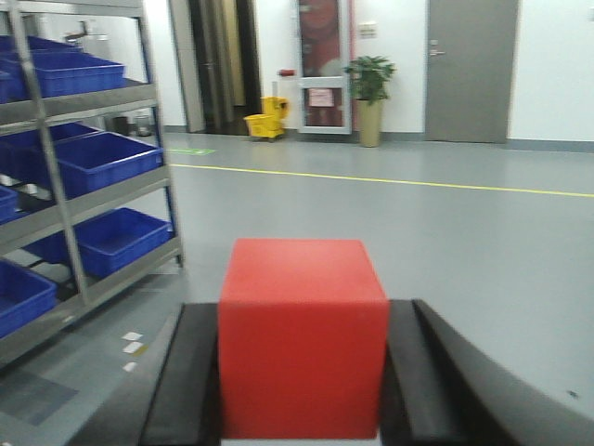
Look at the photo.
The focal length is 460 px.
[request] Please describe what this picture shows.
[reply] The picture shows a red block at the dark jaws of a gripper, in a room with a grey floor, metal shelves holding blue bins on the left, and a potted plant, a yellow object and doors in the background.
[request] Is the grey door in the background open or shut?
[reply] It is shut.
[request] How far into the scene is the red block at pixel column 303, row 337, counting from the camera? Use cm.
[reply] 9
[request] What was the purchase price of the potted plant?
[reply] The price of the potted plant cannot be determined from the photo.
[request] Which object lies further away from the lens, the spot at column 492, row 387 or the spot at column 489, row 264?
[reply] spot at column 489, row 264
